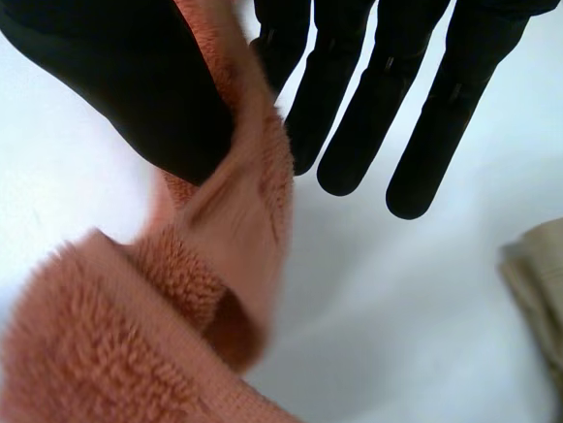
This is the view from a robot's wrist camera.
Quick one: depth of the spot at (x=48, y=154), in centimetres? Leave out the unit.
34.2
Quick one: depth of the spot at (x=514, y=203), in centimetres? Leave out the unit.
38.8
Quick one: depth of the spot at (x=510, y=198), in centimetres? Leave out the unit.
38.9
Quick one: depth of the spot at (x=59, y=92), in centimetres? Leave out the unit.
35.5
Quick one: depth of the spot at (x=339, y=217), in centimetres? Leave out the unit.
36.0
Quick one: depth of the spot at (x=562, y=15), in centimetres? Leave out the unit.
45.4
